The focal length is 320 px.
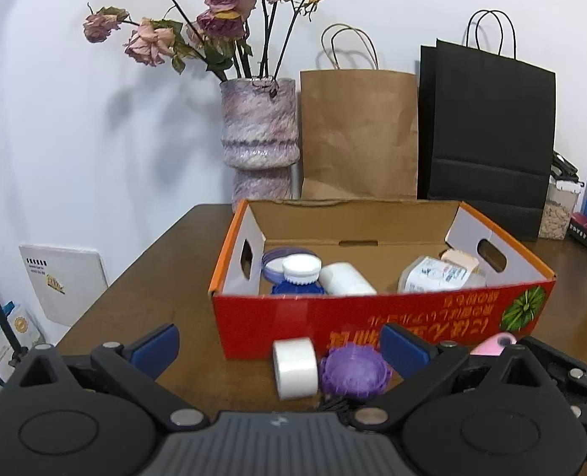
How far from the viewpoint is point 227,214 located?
57.2 cm

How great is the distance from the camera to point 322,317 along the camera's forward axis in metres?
0.229

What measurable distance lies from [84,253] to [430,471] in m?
0.951

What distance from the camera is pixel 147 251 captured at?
0.436 metres

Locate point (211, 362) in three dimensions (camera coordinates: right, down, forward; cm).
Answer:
(-7.0, 10.7, 24.9)

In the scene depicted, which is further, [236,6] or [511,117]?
[511,117]

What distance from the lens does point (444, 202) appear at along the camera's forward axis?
0.432m

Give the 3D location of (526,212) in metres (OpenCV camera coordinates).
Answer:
(0.428, -0.051, 0.461)

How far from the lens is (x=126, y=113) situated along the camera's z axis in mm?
594

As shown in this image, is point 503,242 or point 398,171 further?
point 398,171

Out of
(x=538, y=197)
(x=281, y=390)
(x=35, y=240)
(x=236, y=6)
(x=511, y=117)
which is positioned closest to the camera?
(x=281, y=390)

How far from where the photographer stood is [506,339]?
20.1cm

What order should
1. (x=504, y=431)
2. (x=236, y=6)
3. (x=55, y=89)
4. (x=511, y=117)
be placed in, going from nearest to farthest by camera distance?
(x=504, y=431), (x=236, y=6), (x=511, y=117), (x=55, y=89)

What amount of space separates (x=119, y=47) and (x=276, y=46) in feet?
1.183

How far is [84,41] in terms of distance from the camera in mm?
521

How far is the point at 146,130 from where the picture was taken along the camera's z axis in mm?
609

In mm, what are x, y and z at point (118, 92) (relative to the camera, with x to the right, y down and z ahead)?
(-390, -334, 575)

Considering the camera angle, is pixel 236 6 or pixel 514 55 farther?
pixel 514 55

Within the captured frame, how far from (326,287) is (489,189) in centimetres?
35.1

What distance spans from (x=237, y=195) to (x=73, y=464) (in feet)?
1.717

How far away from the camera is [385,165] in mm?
508

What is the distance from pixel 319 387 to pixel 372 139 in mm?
410

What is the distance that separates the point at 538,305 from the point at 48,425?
362 millimetres
